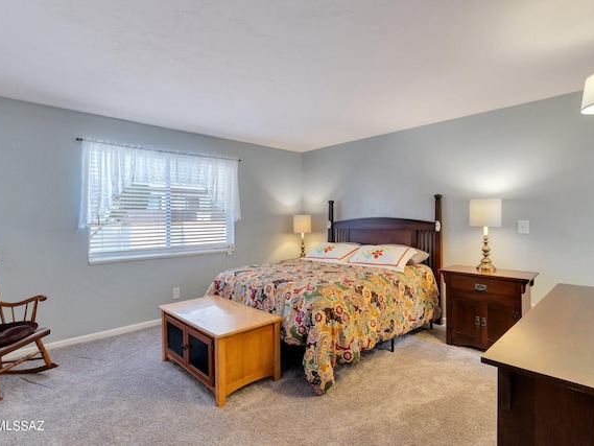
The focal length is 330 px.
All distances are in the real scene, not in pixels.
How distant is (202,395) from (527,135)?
3.58 meters

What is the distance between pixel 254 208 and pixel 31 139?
2.54 metres

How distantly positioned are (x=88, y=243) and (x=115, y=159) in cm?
90

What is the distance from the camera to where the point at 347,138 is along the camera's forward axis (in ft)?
14.5

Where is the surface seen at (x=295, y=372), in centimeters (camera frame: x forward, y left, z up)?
(258, 1, -117)

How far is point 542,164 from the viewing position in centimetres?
308

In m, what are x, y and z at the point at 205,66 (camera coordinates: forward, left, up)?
(2.29, 0.65, 1.10)

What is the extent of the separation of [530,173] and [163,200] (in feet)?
12.5

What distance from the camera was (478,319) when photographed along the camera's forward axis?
3000mm

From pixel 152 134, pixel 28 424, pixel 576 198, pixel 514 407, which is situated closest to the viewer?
pixel 514 407

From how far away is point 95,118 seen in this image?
327cm

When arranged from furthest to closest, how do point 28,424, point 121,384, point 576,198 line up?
1. point 576,198
2. point 121,384
3. point 28,424

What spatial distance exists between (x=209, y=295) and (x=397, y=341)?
6.27 feet

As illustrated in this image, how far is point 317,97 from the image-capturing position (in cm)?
291

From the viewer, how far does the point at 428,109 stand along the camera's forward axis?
3269 millimetres

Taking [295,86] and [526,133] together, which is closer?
[295,86]

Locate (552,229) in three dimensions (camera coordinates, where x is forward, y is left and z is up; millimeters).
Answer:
(3031, -2295, -57)

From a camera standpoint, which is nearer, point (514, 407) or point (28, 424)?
point (514, 407)

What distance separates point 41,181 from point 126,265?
44.3 inches

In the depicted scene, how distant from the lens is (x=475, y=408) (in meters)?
2.10

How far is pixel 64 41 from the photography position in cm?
193

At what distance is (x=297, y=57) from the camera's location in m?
2.19

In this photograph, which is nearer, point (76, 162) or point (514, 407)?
point (514, 407)
